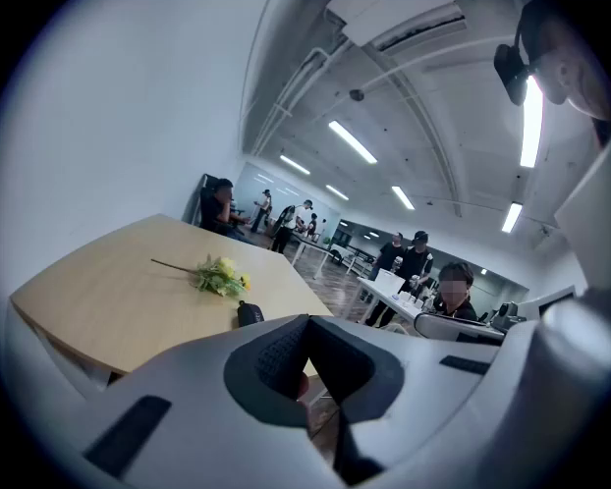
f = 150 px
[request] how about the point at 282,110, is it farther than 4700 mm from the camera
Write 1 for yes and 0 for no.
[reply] 0
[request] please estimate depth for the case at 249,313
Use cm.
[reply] 36.9 cm.
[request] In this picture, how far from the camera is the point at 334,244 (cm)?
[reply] 581.9 cm.
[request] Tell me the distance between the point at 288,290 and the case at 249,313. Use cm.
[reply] 36.0 cm.
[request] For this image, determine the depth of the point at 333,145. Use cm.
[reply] 402.7 cm.
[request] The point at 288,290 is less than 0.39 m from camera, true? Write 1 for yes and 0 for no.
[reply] 0
